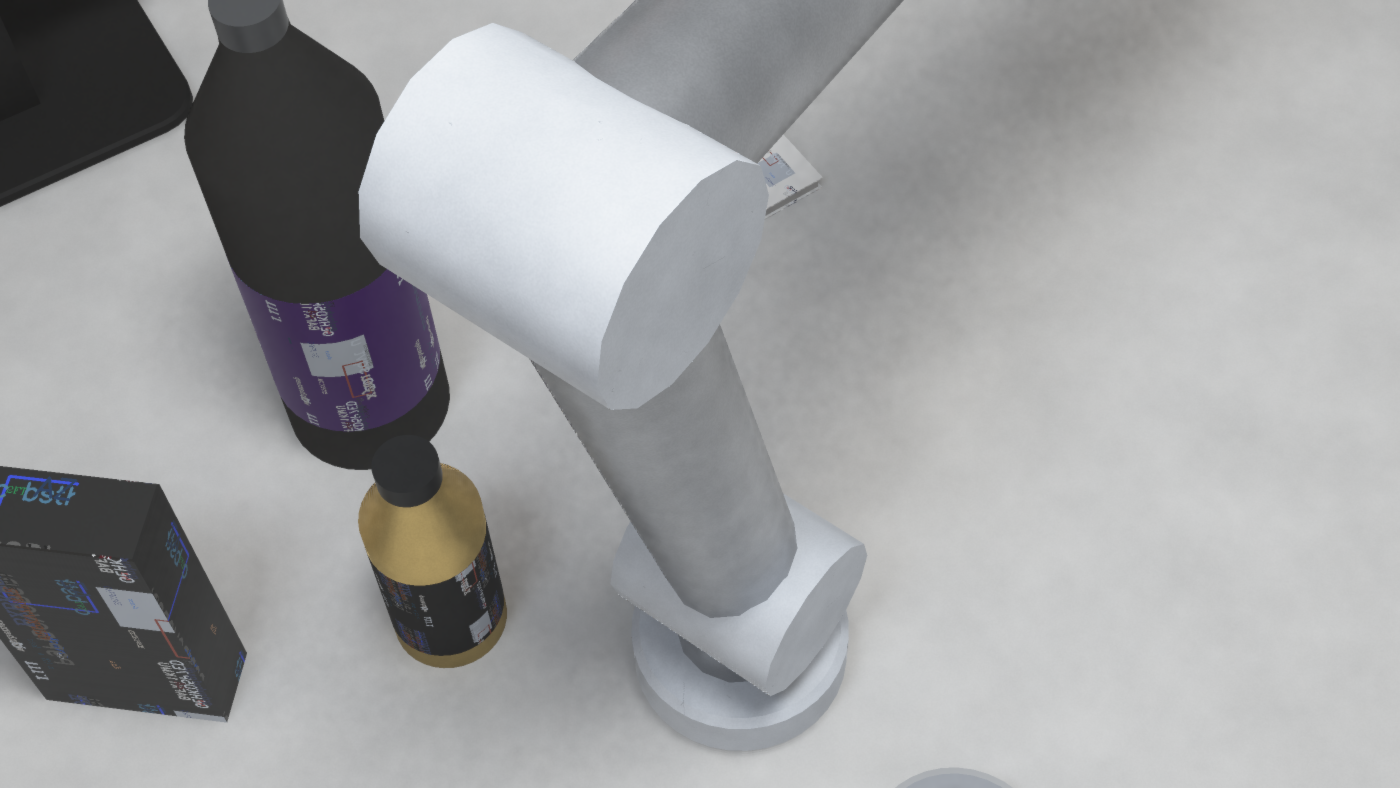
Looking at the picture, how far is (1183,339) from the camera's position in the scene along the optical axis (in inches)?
42.40

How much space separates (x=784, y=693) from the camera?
0.932m

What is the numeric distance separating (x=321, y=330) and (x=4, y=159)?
0.336m

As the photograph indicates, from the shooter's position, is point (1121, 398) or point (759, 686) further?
point (1121, 398)

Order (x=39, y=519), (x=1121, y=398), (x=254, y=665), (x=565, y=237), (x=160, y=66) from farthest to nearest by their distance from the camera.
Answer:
(x=160, y=66) → (x=1121, y=398) → (x=254, y=665) → (x=39, y=519) → (x=565, y=237)

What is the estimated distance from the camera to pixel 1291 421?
3.436 ft

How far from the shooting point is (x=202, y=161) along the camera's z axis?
853 millimetres

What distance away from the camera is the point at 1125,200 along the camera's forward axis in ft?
3.705

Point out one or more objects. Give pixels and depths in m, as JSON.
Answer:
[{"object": "box", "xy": [111, 598], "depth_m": 0.858}]

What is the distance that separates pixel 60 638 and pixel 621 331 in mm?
481

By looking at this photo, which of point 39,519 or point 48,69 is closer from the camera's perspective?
point 39,519

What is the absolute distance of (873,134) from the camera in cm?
116.0

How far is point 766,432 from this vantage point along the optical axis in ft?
3.449

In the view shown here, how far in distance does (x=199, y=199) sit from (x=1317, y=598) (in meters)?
0.663

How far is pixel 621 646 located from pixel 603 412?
1.225 ft

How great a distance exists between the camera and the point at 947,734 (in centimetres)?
95.7

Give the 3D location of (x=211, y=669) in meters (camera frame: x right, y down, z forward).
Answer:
(-0.234, 0.132, 0.936)

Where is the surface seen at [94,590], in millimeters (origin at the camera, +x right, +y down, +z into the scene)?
(-264, 86, 853)
